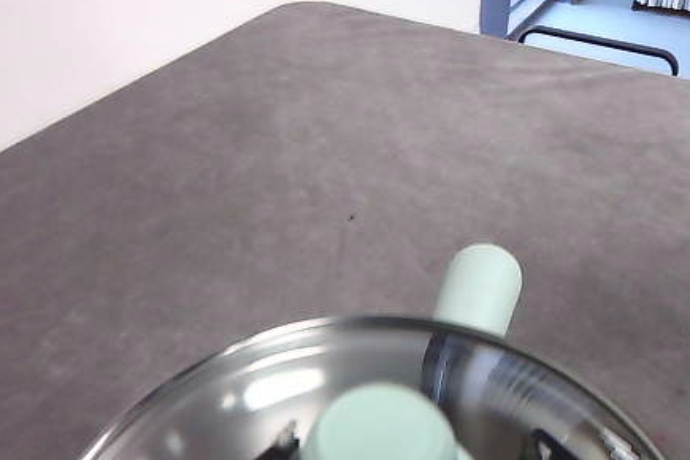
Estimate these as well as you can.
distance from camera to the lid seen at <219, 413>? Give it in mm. 215 millimeters
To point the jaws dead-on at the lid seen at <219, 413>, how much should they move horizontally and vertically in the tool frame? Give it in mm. Left 58 millimeters, down 40 millimeters
